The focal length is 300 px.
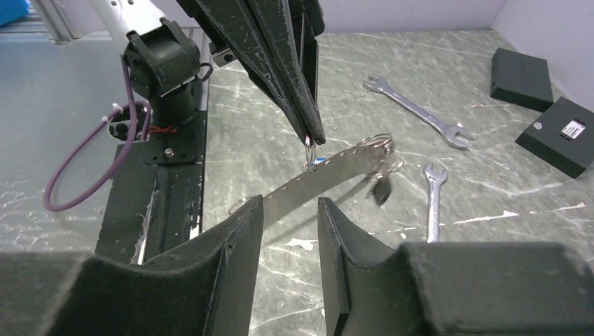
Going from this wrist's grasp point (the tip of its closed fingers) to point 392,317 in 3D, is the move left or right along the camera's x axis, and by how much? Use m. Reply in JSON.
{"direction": "right", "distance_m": 0.017}

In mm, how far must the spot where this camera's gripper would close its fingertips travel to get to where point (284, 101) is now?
53

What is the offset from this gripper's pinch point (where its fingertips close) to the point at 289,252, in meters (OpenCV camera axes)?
(-0.010, 0.086, 0.222)

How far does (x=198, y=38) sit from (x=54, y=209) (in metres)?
0.439

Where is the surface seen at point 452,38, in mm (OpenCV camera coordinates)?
(360, -308, 725)

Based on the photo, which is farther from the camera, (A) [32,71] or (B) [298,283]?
(A) [32,71]

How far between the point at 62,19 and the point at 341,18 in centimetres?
58.3

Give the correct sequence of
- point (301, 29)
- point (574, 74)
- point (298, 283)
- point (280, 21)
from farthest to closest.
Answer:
point (574, 74) → point (298, 283) → point (301, 29) → point (280, 21)

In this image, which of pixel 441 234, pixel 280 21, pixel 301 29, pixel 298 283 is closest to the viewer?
pixel 280 21

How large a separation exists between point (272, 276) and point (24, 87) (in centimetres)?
55.1

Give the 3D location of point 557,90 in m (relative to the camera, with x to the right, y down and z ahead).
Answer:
(0.523, -0.156, 0.617)

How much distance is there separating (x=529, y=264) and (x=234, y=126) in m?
0.492

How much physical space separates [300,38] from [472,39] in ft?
2.381

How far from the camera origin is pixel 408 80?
0.605 m

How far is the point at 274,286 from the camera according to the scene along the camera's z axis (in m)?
0.344

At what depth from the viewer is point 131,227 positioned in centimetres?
37.2

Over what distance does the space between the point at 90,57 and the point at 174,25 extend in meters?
0.322

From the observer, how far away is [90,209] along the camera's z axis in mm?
386

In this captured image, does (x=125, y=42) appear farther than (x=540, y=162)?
No

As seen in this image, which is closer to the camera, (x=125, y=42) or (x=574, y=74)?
(x=125, y=42)

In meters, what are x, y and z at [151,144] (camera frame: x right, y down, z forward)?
(-0.225, -0.033, 0.452)

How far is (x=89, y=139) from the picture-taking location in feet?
1.494

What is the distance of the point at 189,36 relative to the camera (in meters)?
0.657

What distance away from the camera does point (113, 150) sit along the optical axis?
1.473 feet

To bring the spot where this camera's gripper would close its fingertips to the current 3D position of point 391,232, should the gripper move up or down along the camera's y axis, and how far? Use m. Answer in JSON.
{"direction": "down", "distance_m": 0.067}

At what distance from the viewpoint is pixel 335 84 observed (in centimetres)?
58.5

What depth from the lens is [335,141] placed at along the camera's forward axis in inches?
19.34
